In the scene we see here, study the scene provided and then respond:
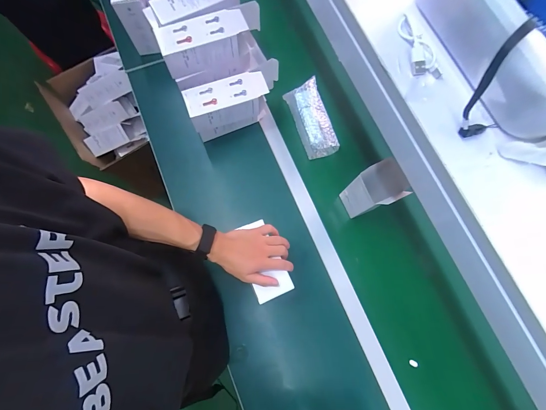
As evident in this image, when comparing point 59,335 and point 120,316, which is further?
point 120,316

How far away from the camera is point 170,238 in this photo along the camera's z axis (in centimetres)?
45.0

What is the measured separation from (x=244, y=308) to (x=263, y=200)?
27.3cm

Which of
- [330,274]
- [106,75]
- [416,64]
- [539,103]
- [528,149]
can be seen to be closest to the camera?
[539,103]

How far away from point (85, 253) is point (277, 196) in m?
0.511

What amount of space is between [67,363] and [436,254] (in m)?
0.658

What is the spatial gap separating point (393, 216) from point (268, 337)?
39.8 centimetres

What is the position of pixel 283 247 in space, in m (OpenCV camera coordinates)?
(0.020, 0.080, 0.534)

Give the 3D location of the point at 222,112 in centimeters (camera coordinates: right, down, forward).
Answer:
(-11.5, -21.2, 64.2)

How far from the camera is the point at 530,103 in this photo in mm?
231

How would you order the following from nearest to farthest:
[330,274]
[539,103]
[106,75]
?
[539,103] < [330,274] < [106,75]

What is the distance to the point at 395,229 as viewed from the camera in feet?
2.145

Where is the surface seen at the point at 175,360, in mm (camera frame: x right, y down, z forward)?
(-121, 193, 348)

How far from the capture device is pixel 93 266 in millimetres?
289

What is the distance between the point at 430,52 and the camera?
27.8cm

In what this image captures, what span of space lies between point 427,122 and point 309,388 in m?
0.660

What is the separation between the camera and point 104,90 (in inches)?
36.90

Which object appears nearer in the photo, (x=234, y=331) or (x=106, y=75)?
(x=234, y=331)

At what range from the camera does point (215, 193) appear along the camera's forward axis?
0.750m

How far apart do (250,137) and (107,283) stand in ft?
1.861

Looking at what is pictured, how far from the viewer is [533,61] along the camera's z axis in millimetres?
199

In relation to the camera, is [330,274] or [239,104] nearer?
[239,104]

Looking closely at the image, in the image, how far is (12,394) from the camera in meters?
0.184
